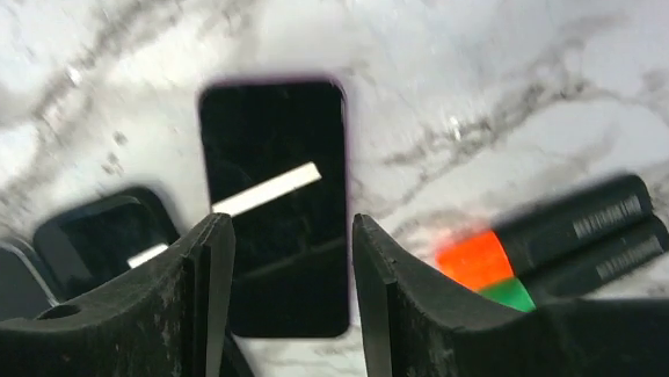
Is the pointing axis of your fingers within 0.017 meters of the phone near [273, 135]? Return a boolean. false
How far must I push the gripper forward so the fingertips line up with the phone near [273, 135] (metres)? 0.074
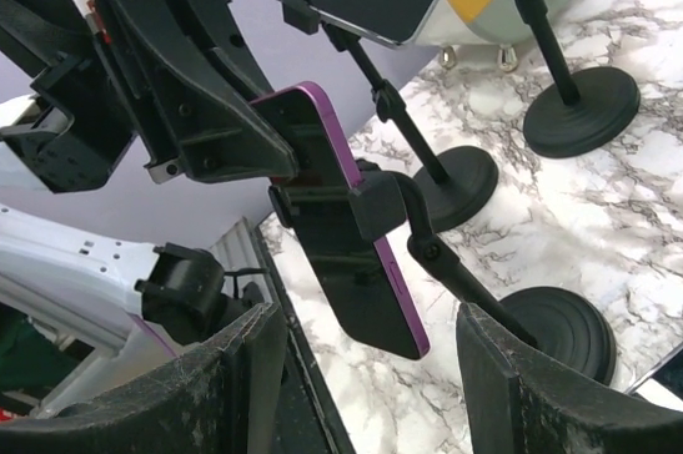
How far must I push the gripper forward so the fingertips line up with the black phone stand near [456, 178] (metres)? 0.310
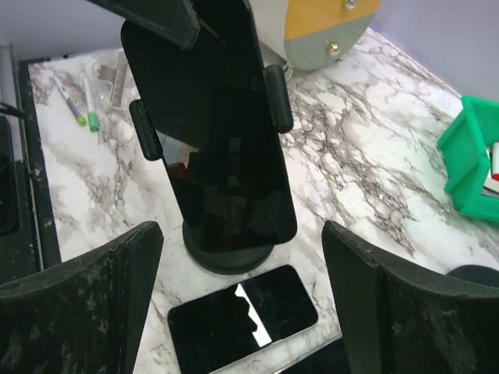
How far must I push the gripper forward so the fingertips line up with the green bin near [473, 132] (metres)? 0.235
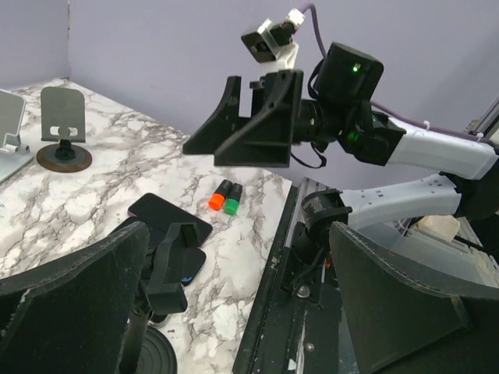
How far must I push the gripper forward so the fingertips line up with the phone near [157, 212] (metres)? 0.246
